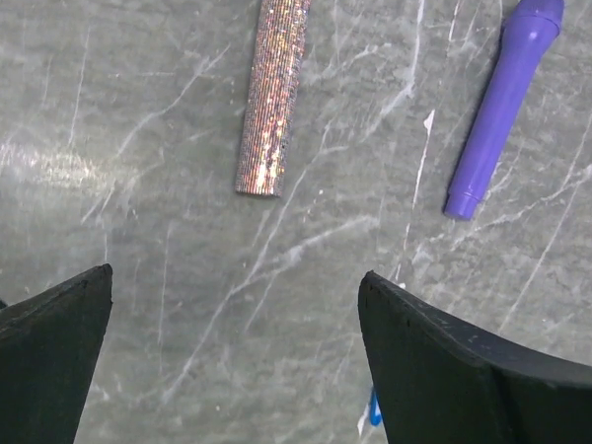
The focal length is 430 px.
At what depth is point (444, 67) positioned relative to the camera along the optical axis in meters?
0.44

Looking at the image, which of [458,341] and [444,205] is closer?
[458,341]

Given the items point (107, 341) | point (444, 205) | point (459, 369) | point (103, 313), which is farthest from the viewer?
point (444, 205)

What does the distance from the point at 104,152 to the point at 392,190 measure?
0.26 meters

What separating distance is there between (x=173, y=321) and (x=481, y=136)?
0.33 meters

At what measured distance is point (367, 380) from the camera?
1.380ft

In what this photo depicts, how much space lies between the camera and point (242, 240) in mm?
362

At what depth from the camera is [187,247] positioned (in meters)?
0.34

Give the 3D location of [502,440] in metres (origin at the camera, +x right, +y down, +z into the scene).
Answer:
(0.031, 0.033, 0.068)

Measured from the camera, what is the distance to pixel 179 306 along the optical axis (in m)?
0.34

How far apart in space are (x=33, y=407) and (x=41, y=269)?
0.808ft

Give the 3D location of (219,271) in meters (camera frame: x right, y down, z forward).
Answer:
(-0.065, 0.042, 0.355)

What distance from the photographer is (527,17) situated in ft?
1.41

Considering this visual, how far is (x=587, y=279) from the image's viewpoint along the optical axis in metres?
0.54

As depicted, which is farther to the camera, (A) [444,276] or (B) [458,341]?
(A) [444,276]

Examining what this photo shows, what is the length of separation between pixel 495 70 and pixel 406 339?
1.384ft

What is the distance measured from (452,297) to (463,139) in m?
0.16

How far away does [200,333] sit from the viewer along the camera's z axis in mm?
351

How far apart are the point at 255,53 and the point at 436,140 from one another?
0.675 feet

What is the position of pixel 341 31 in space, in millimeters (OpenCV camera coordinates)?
(40, -172, 391)

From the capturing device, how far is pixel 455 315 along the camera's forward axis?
46.1cm

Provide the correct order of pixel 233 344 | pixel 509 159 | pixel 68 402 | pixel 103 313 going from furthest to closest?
pixel 509 159 → pixel 233 344 → pixel 103 313 → pixel 68 402
